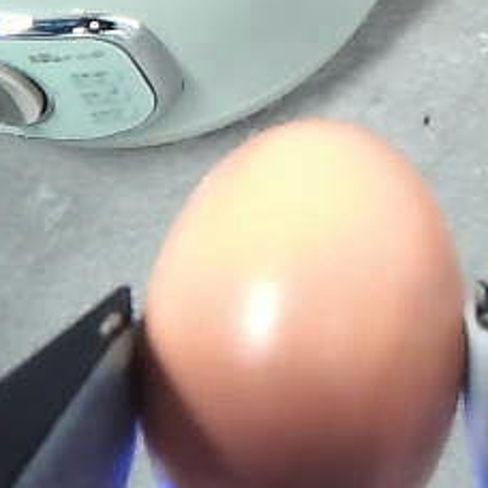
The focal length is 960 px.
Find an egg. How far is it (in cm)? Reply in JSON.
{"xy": [300, 364], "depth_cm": 10.5}
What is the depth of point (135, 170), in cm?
42.0
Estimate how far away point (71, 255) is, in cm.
40.5
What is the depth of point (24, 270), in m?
0.41
